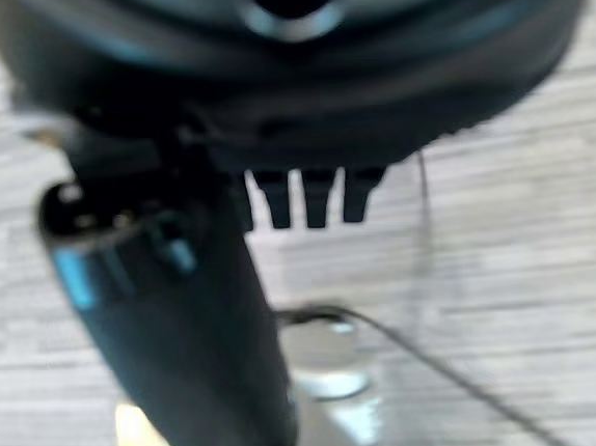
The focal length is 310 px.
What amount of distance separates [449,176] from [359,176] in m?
0.558

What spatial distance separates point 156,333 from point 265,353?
3.5 centimetres

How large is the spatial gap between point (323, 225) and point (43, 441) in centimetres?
100.9

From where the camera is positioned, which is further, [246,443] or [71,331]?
[71,331]

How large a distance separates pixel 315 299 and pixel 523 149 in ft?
1.579

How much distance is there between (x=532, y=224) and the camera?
1.791 ft

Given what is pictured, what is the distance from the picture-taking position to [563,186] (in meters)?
0.539

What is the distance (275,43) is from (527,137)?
67.8 cm

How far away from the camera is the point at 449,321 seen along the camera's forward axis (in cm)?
56.4

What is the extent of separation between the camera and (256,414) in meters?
0.093

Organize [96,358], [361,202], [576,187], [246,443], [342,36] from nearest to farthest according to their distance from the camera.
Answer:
[342,36] < [246,443] < [361,202] < [576,187] < [96,358]

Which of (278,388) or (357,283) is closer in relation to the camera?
(278,388)

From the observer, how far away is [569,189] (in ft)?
1.756

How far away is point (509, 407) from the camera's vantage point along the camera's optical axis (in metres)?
0.519

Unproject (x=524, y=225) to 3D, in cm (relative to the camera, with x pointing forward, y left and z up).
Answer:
(54.9, -40.9, -0.5)

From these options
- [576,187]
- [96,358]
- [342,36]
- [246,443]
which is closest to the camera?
[342,36]

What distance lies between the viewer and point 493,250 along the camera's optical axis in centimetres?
55.8

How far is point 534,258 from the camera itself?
1.767 feet

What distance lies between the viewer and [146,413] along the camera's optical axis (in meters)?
0.083

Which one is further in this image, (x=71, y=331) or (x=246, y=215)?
(x=71, y=331)

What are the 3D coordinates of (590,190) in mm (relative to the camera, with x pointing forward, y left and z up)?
(527, -510, 57)

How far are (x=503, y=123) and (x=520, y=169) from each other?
91 mm

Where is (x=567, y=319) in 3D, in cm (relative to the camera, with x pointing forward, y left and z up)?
(51.3, -46.1, -16.6)
